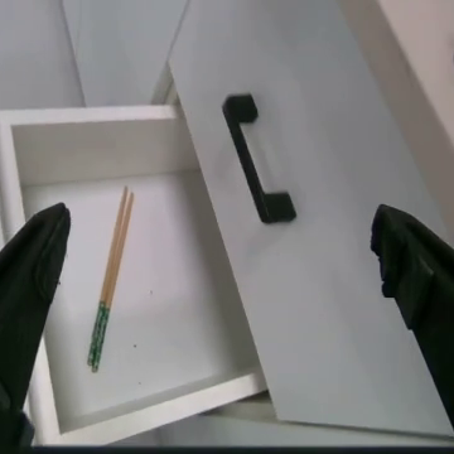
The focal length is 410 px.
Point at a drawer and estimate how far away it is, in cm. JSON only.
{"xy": [68, 153], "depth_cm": 47.2}
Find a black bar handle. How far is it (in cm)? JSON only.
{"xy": [274, 202], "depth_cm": 27.5}
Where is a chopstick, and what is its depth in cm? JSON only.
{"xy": [125, 208], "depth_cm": 54.6}
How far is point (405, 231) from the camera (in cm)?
10.5
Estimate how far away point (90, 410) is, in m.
0.452
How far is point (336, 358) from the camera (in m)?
0.253
